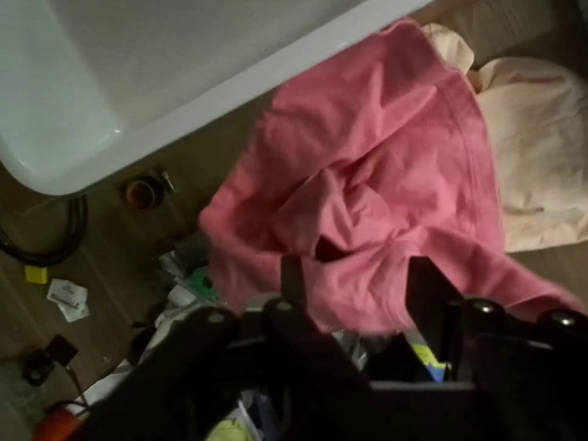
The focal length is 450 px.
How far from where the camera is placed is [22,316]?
30.11 inches

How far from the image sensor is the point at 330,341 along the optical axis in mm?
102

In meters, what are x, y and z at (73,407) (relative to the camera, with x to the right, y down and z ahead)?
(-0.392, 0.332, 0.779)

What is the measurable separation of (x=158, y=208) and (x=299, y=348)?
60.9 cm

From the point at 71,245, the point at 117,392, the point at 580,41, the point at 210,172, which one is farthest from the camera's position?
the point at 71,245

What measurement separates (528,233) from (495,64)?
20.3 cm

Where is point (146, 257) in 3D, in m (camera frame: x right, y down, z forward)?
(-0.232, 0.058, 0.693)

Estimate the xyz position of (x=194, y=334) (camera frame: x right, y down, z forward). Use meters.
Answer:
(-0.025, 0.028, 0.110)

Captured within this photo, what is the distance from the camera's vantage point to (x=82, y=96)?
0.33 metres

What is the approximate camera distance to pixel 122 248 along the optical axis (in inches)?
27.47

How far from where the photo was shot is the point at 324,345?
0.329ft

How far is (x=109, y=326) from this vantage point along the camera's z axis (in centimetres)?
73.6

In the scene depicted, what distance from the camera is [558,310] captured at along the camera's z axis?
0.405 feet

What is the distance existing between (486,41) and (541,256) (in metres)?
0.28

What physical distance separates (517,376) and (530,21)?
525 millimetres

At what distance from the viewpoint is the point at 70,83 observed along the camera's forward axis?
32.2 cm

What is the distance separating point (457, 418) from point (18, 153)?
0.28 meters

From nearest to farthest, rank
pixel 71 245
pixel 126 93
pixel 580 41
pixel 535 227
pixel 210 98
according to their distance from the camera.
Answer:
pixel 210 98, pixel 126 93, pixel 580 41, pixel 535 227, pixel 71 245

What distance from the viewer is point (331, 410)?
79 mm

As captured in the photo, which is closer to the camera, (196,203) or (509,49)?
(509,49)

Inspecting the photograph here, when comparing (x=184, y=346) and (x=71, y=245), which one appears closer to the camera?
(x=184, y=346)

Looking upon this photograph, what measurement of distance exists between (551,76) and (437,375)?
0.38 meters

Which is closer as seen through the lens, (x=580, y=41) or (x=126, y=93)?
(x=126, y=93)
